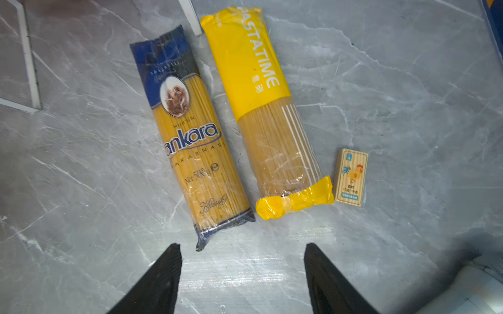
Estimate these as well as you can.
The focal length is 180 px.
**Question:** how far till the fingertips are even with the bright yellow pack at pixel [261, 108]
**Answer:** approximately 14.9 centimeters

**Question:** Please find the distance between the blue-yellow portrait pack at pixel [196, 141] and the gripper's fingertips.
**Answer:** approximately 15.2 centimeters

**Question:** In order to align with the bright yellow pack at pixel [261, 108], should the arm translate left or right?
**Answer:** right

